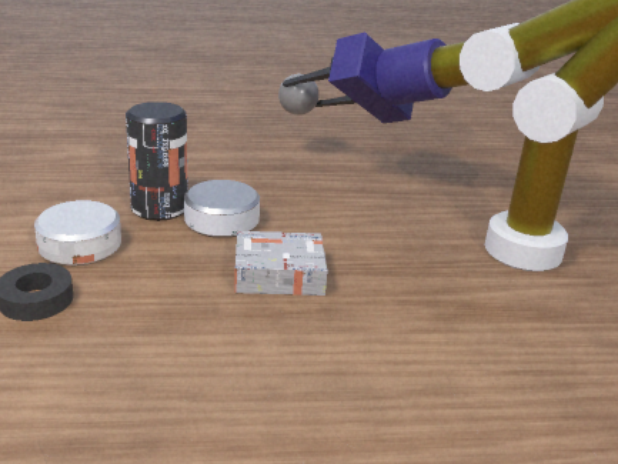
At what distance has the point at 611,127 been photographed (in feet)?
3.763

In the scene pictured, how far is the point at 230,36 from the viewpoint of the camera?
1.589 meters

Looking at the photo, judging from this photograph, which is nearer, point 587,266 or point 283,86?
point 587,266

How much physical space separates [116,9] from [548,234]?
148.1cm

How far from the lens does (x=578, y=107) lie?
627 millimetres

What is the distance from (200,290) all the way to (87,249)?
121mm

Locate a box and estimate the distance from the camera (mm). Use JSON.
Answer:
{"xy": [280, 263], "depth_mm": 636}

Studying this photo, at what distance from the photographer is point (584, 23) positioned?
611 millimetres

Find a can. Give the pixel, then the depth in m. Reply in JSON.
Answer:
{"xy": [221, 209], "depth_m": 0.713}

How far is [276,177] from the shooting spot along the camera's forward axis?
879 millimetres

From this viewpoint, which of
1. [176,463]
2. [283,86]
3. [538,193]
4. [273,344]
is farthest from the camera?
[283,86]

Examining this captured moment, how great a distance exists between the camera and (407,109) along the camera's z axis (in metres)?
0.825

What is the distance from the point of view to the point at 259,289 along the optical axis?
63.7cm

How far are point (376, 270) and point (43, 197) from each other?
1.326 ft

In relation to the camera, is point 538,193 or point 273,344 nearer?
point 273,344

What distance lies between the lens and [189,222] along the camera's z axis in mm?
733

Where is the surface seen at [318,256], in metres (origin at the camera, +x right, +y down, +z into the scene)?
(0.009, 0.023, 0.653)

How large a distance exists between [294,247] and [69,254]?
222mm

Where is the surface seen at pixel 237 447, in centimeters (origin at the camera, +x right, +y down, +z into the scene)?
(-5.0, 15.0, 47.3)
